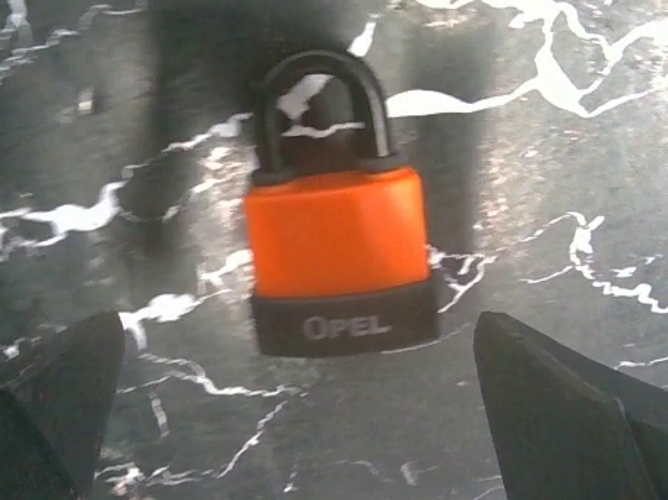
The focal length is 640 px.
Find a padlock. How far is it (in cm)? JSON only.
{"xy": [342, 301], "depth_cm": 14.8}
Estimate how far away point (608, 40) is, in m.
0.146
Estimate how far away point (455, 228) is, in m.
0.166
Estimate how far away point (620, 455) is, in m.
0.081
